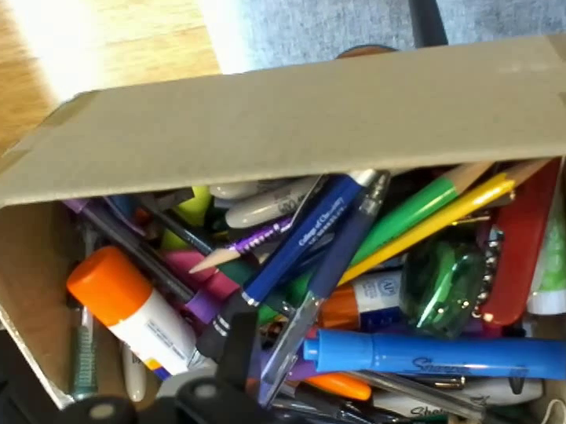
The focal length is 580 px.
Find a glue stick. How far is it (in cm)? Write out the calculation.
Location: (111, 288)
Endpoints: (115, 335), (158, 292)
Apparent size = sqrt((158 - 115)^2 + (335 - 292)^2) = 61 px
Actual size ≈ 2.6 cm
Depth = focal length * actual size / apparent size = 580 * 2.6 / 61 = 24.7 cm
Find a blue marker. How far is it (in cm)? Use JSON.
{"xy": [345, 351], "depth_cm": 23.4}
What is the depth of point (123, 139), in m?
0.217
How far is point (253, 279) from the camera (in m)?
0.230
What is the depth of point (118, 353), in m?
0.290
